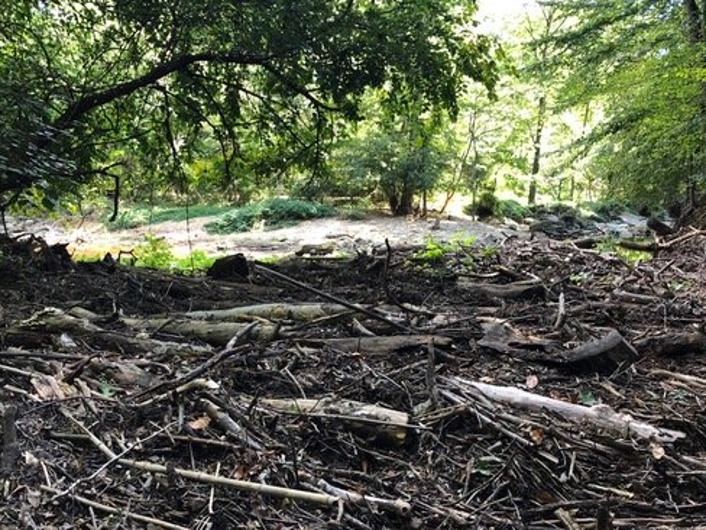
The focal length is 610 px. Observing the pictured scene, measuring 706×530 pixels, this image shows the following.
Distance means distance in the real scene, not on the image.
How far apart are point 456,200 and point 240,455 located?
21.7 meters

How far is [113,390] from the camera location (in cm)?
294

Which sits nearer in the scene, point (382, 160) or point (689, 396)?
point (689, 396)

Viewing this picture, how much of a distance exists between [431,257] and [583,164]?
12206mm

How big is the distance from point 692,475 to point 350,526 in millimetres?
1555

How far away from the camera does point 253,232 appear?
19.2 m

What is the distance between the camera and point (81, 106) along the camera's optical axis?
21.9 feet

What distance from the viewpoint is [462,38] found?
7.38 metres

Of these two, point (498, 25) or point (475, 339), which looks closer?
point (475, 339)

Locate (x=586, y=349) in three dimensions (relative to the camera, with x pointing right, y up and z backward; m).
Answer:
(1.50, -0.54, -3.87)

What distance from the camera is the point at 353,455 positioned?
263cm

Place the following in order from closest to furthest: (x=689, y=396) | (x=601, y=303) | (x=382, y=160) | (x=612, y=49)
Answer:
(x=689, y=396)
(x=601, y=303)
(x=612, y=49)
(x=382, y=160)

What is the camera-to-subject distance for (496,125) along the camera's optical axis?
21.0 metres

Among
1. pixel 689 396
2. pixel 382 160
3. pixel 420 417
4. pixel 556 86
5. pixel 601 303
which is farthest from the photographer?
pixel 382 160

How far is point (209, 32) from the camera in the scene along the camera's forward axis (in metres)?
7.06

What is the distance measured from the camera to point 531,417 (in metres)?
3.01

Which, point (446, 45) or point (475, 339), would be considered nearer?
point (475, 339)

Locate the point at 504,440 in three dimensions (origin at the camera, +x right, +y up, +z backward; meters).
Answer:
(0.70, -0.81, -2.78)

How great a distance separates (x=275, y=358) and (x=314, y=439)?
938 millimetres

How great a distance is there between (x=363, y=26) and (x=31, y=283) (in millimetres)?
4280

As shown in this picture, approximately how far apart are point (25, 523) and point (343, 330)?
8.48 feet

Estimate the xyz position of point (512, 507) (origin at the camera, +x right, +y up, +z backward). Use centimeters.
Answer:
(64, -96, -240)

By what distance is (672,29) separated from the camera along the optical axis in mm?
11010
